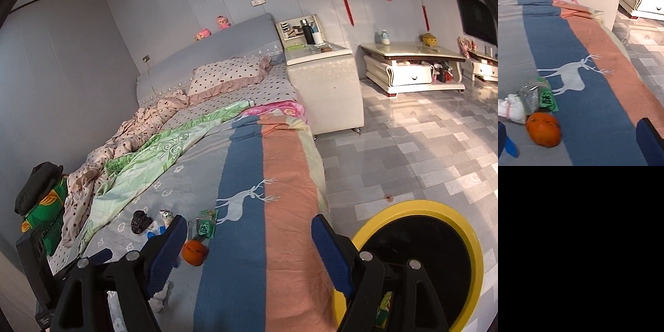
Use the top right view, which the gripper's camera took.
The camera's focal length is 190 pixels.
which is deeper the green packet at (544, 98) or the orange peel at (543, 129)
A) the orange peel
B) the green packet
B
gripper aperture needed for the orange peel at (543, 129)?
A) 1.9 inches
B) 1.3 inches
A
